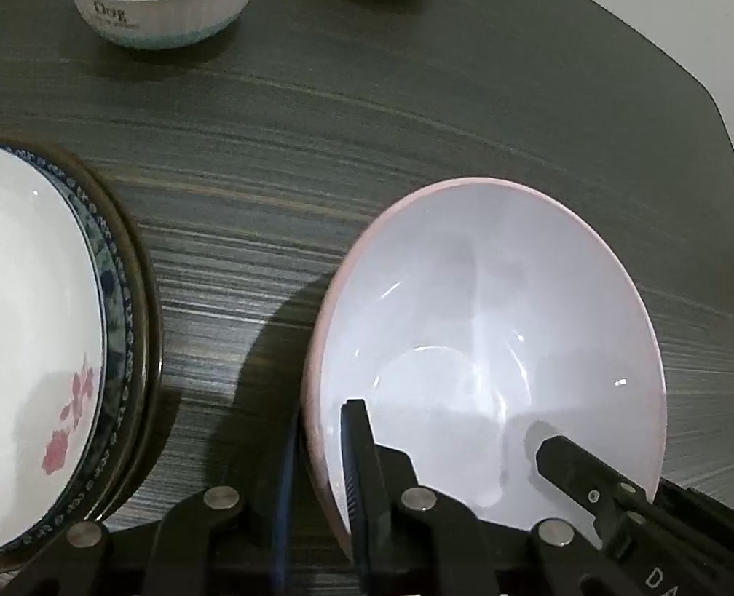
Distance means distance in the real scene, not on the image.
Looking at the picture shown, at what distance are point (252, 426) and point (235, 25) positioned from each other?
0.735 feet

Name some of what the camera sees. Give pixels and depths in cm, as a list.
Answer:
- large pink-rimmed bowl (486,343): 19.4 cm
- dark wood-grain table (326,139): 22.3 cm

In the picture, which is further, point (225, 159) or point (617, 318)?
point (225, 159)

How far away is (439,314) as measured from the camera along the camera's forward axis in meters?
0.187

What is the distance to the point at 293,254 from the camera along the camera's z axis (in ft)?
0.660

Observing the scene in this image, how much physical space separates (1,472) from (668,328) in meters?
0.413

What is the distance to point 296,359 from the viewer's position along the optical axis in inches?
7.46

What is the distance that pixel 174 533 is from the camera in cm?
6.5

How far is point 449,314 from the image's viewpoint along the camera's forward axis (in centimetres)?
18.8

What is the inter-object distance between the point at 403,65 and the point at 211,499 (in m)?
0.265

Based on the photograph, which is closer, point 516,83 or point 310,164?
point 310,164

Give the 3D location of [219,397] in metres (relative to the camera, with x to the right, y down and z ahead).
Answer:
(-0.060, 0.042, 0.174)

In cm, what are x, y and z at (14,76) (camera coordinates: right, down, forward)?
(-19.4, -12.6, 16.9)

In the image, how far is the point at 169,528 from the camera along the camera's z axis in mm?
66

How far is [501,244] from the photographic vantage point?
17.7 cm

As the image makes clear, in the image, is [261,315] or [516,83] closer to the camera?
[261,315]

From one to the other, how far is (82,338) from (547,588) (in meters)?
0.158

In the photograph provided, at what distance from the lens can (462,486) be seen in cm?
18.3
